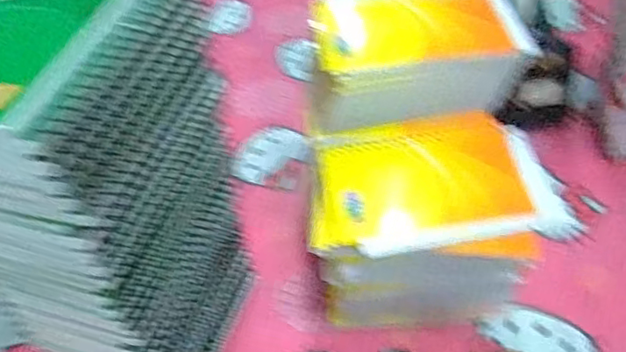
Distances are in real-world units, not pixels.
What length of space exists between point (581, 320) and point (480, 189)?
15.2 cm

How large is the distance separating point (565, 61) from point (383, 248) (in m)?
0.30

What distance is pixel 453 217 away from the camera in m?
0.37

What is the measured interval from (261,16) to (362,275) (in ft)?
1.52

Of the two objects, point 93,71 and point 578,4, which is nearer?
point 93,71

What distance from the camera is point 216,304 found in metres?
0.42

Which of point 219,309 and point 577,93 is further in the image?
point 577,93

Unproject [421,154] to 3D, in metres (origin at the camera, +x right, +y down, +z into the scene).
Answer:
(0.075, -0.015, 0.402)

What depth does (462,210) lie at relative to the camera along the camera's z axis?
37.4cm

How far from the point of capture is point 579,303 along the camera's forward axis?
0.45m

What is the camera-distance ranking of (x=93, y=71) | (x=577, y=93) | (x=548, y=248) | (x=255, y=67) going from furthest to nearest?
(x=255, y=67) → (x=577, y=93) → (x=548, y=248) → (x=93, y=71)

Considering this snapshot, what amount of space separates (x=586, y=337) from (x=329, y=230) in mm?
215

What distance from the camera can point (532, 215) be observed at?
0.37 metres

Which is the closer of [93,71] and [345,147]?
[93,71]

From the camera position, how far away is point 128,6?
25.0 centimetres

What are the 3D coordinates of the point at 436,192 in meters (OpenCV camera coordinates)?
(0.082, 0.011, 0.384)

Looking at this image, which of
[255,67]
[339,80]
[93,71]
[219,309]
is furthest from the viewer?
[255,67]

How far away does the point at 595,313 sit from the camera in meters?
0.45

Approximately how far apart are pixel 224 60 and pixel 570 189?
0.40 meters

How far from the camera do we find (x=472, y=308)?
0.44 metres

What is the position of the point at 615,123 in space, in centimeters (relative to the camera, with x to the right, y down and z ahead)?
(26.8, -4.6, 51.5)

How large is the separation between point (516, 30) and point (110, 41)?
0.931 feet

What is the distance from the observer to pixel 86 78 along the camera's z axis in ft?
0.76
